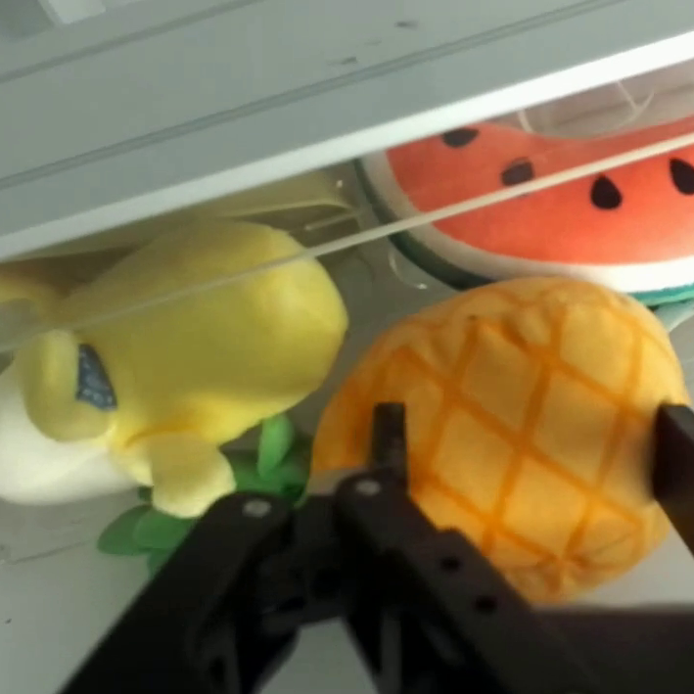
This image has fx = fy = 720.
need width of the yellow toy @ x=180, y=355
(in centimetres)
5.7 centimeters
How far does the watermelon plush @ x=664, y=226 lie from the point of view of this shot (centimetres)?
17.6 centimeters
How far does the yellow toy @ x=180, y=355 lie from the point of view of this shot (centimetres)?
17.2 centimeters
Distance from the watermelon plush @ x=664, y=226 to the pineapple toy @ x=529, y=370 (centimetres)?
5.2 centimeters
